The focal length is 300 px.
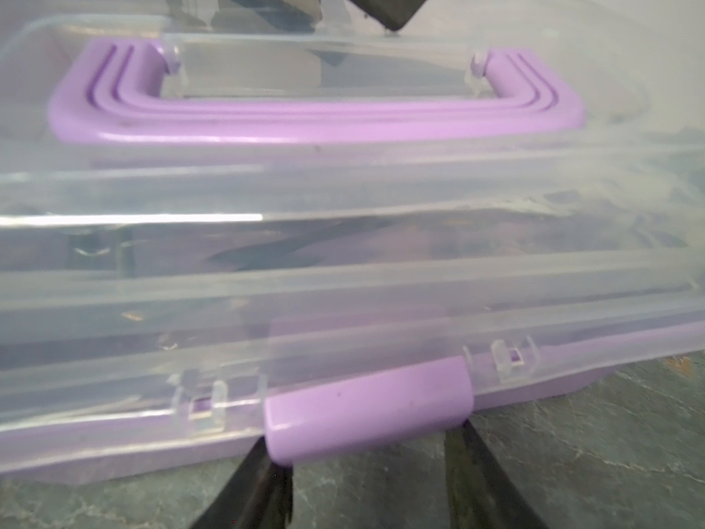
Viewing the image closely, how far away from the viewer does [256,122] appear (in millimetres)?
68

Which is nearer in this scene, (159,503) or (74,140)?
(74,140)

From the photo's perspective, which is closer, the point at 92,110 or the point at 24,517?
the point at 92,110

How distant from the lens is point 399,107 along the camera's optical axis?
0.074 metres

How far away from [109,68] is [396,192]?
0.243 feet

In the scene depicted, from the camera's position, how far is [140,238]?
70mm

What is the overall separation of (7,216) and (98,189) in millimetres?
20

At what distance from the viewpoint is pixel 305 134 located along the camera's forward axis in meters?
0.068

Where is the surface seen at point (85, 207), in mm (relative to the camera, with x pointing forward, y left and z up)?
(67, 57, 11)

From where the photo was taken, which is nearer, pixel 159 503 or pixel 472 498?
pixel 472 498

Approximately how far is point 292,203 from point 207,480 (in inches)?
4.85

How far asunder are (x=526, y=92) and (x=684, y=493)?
0.178 metres

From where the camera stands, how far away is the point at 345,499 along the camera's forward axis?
12.8 centimetres

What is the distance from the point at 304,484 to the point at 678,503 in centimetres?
16.3

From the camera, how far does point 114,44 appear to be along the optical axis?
78 millimetres

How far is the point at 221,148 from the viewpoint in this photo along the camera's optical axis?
6.7 cm

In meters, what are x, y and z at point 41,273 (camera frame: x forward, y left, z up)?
(0.066, 0.065, -0.002)

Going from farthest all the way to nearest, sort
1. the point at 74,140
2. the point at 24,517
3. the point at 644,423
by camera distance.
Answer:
the point at 644,423
the point at 24,517
the point at 74,140

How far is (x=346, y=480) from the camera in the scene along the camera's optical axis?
0.132 metres

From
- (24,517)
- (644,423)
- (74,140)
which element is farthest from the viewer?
(644,423)

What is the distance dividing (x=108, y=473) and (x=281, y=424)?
0.115m

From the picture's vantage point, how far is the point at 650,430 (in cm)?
14.6

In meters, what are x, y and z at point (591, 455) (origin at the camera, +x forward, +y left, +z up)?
(0.139, -0.112, -0.083)
